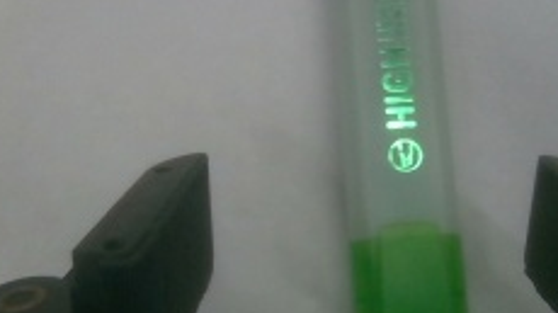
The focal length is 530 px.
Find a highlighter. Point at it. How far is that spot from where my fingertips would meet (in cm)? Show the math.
Where the fingertips would meet: at (363, 183), depth ≈ 11.2 cm
Highlighter: at (403, 180), depth ≈ 11.7 cm
Forward = object depth - fingertip depth = 11.7 - 11.2 = 0.5 cm
Right of the fingertips ≈ 0.9 cm
Down from the fingertips ≈ 0.0 cm
Distance = sqrt(forward^2 + right^2 + down^2) = sqrt(0.5^2 + 0.9^2 + 0.0^2) = 1.0 cm
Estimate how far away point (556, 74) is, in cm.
13.4
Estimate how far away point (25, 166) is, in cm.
12.9
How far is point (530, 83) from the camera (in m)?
0.134
